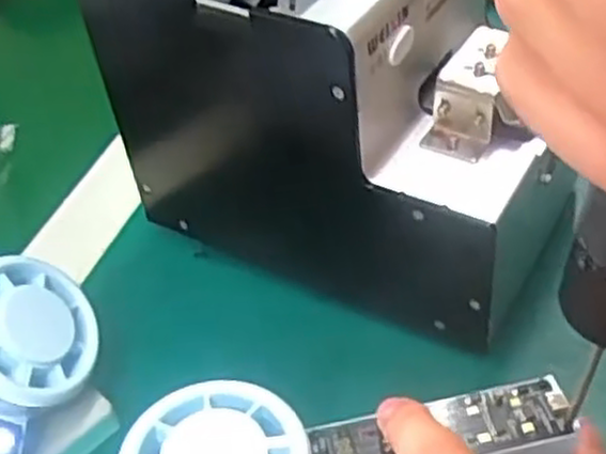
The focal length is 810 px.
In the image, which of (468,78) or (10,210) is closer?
(468,78)

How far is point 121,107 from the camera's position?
38.3cm

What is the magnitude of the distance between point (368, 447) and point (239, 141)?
0.19 m

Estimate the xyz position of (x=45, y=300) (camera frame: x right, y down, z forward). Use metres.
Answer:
(-0.097, 0.028, 0.323)

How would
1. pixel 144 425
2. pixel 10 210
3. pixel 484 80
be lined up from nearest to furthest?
1. pixel 144 425
2. pixel 484 80
3. pixel 10 210

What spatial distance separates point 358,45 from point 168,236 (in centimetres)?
17.4

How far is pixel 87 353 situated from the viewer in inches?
12.89

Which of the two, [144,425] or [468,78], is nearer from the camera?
[144,425]

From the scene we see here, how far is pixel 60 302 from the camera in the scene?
326mm

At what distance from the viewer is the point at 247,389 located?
0.908 feet

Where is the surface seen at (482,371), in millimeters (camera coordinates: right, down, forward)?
(76, 60, 340)

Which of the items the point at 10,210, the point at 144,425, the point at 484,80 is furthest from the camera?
the point at 10,210

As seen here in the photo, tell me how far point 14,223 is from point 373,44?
67.1cm

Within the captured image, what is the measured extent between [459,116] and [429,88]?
0.02 m

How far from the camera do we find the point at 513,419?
0.28 meters

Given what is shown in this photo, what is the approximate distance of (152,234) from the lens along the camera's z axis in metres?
0.41

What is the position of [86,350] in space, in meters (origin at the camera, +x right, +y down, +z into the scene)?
(-0.083, 0.047, 0.328)

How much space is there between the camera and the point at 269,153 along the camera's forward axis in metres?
0.43

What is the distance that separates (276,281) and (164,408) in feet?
0.41

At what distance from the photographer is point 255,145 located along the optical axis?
423mm

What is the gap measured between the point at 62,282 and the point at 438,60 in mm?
182

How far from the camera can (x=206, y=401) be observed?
0.27 metres

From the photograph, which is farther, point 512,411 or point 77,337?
point 77,337
